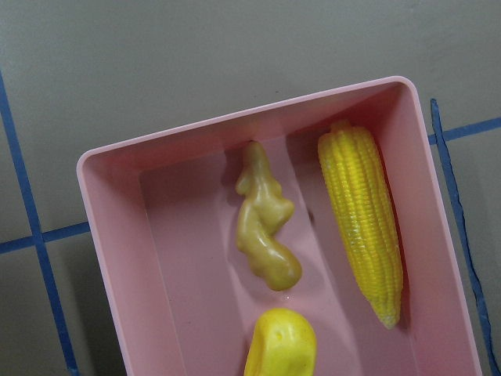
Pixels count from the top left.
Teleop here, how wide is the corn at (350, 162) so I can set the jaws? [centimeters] Looks like 4.6 cm.
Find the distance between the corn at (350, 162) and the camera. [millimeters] It's 305 mm away.
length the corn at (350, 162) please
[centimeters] 18.5 cm end to end.
